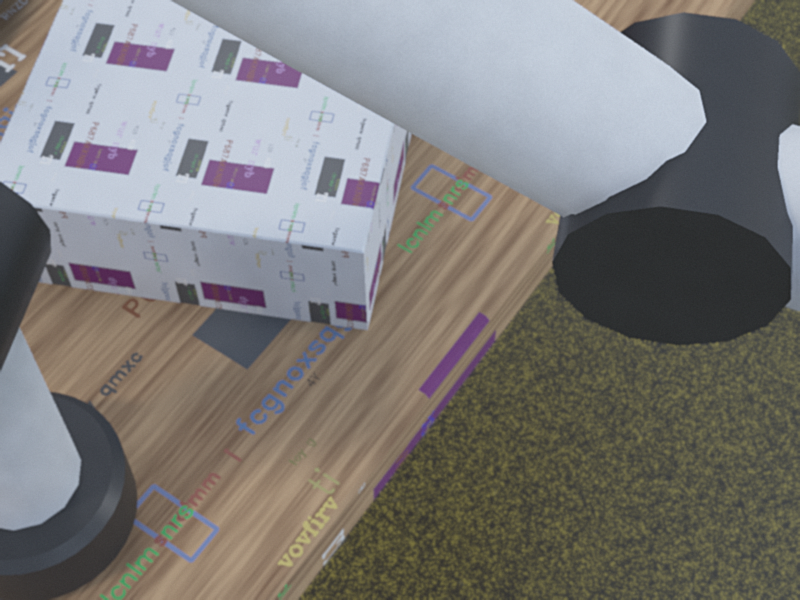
For this image, determine the depth of the spot at pixel x=327, y=215. Roughly 20.7 in
Which of these is closer to the viewer: the spot at pixel x=718, y=583 or the spot at pixel x=206, y=76? The spot at pixel x=206, y=76
What's the distance to the spot at pixel x=229, y=182 from the camera position? Roughly 21.1 in
Compute the norm of the vector from the spot at pixel x=62, y=146 to the spot at pixel x=33, y=42. Roughly 5.4 in
Looking at this photo, what's the depth of the spot at pixel x=33, y=42? Roughly 26.0 in
i need the depth for the spot at pixel x=62, y=146 Roughly 21.5 in
Find the depth of the spot at pixel x=212, y=278. Roughly 21.7 in
